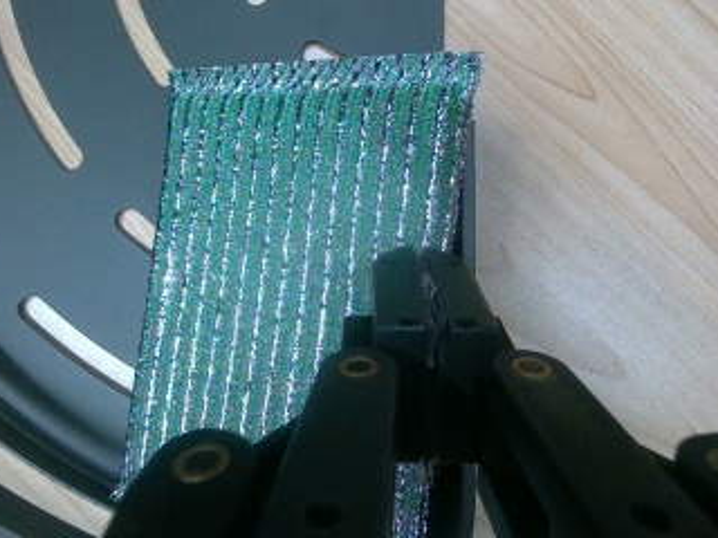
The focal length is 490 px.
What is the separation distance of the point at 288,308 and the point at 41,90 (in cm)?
11.6

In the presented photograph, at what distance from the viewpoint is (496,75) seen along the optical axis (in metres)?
0.162

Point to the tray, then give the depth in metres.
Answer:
[30, 202], 0.157 metres

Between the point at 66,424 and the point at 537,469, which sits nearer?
the point at 537,469

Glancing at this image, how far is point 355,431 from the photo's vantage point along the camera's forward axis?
60 millimetres

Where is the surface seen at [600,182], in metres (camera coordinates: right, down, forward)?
(0.080, -0.029, 0.159)

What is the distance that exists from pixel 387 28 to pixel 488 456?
14.0 cm

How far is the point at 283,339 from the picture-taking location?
121 millimetres

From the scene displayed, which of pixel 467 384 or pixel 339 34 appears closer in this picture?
pixel 467 384

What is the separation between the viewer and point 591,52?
16.2 cm

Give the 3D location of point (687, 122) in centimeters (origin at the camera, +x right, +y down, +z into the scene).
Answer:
(11.1, -4.9, 16.1)

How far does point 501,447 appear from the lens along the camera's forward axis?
0.070 m

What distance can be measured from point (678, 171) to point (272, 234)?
0.136 m

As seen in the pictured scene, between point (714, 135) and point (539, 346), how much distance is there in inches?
3.67

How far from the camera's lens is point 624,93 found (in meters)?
0.161

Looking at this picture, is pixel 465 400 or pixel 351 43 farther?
pixel 351 43

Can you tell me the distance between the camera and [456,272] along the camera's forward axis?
9.7 cm

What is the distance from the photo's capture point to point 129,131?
159 millimetres
